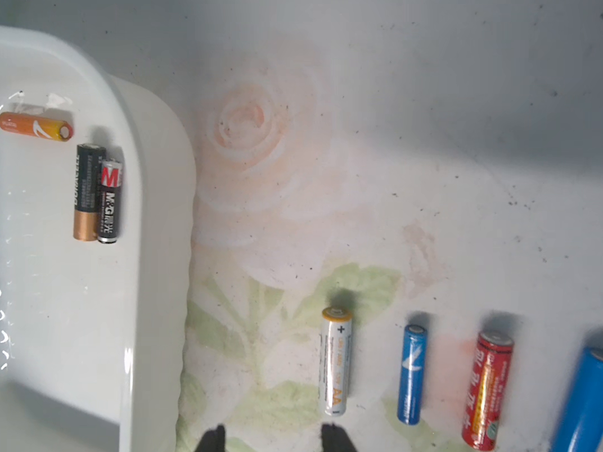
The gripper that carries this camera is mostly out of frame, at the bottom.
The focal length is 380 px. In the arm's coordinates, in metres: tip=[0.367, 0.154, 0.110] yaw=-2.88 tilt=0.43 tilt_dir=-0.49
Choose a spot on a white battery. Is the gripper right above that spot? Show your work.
White battery: at (335, 338)
Spot straight below the gripper: (264, 441)
Offset right in the picture ≈ 0.006 m
Offset up in the picture ≈ -0.013 m (measured parallel to the ground, though from here the point appears above the landing spot)
Picture right, in the arm's axes = (cos(yaw), sin(yaw)) = (cos(-2.88), sin(-2.88)) = (-0.966, -0.259)
Picture up, in the arm's axes = (-sin(yaw), cos(yaw)) = (0.259, -0.966)
Move = offset right · picture right + offset up · picture up = 0.006 · (-0.966, -0.259) + (-0.013) · (0.259, -0.966) = (-0.009, 0.011) m
New position = tip + move = (0.367, 0.154) + (-0.009, 0.011) = (0.358, 0.165) m
Length of the move = √((-0.009)² + 0.011²) = 0.014 m
Lined up (within 0.02 m)? 0.014 < 0.02, so yes
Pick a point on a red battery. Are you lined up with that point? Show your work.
Red battery: at (493, 357)
Spot straight below the gripper: (264, 441)
Offset right in the picture ≈ 0.070 m
Offset up in the picture ≈ -0.012 m (measured parallel to the ground, though from here the point appears above the landing spot)
Picture right, in the arm's axes = (cos(yaw), sin(yaw)) = (cos(-2.88), sin(-2.88)) = (-0.966, -0.259)
Picture up, in the arm's axes = (-sin(yaw), cos(yaw)) = (0.259, -0.966)
Move = offset right · picture right + offset up · picture up = 0.070 · (-0.966, -0.259) + (-0.012) · (0.259, -0.966) = (-0.071, -0.007) m
New position = tip + move = (0.367, 0.154) + (-0.071, -0.007) = (0.296, 0.147) m
Length of the move = √((-0.071)² + (-0.007)²) = 0.071 m
Lined up (within 0.02 m)? 0.071 ≥ 0.02, so no
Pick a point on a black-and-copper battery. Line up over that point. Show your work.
Black-and-copper battery: at (88, 153)
Spot straight below the gripper: (264, 441)
Offset right in the picture ≈ -0.125 m
Offset up in the picture ≈ 0.066 m
Picture right, in the arm's axes = (cos(yaw), sin(yaw)) = (cos(-2.88), sin(-2.88)) = (-0.966, -0.259)
Picture up, in the arm's axes = (-sin(yaw), cos(yaw)) = (0.259, -0.966)
Move = offset right · picture right + offset up · picture up = -0.125 · (-0.966, -0.259) + 0.066 · (0.259, -0.966) = (0.138, -0.031) m
New position = tip + move = (0.367, 0.154) + (0.138, -0.031) = (0.505, 0.123) m
Length of the move = √(0.138² + (-0.031)²) = 0.141 m
Lined up already (within 0.02 m)? 0.141 ≥ 0.02, so no
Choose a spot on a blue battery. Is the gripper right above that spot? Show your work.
Blue battery: at (602, 371)
Spot straight below the gripper: (264, 441)
Offset right in the picture ≈ 0.108 m
Offset up in the picture ≈ -0.010 m (measured parallel to the ground, though from here the point appears above the landing spot)
Picture right, in the arm's axes = (cos(yaw), sin(yaw)) = (cos(-2.88), sin(-2.88)) = (-0.966, -0.259)
Picture up, in the arm's axes = (-sin(yaw), cos(yaw)) = (0.259, -0.966)
Move = offset right · picture right + offset up · picture up = 0.108 · (-0.966, -0.259) + (-0.010) · (0.259, -0.966) = (-0.107, -0.018) m
New position = tip + move = (0.367, 0.154) + (-0.107, -0.018) = (0.260, 0.136) m
Length of the move = √((-0.107)² + (-0.018)²) = 0.109 m
Lined up (within 0.02 m)? 0.109 ≥ 0.02, so no
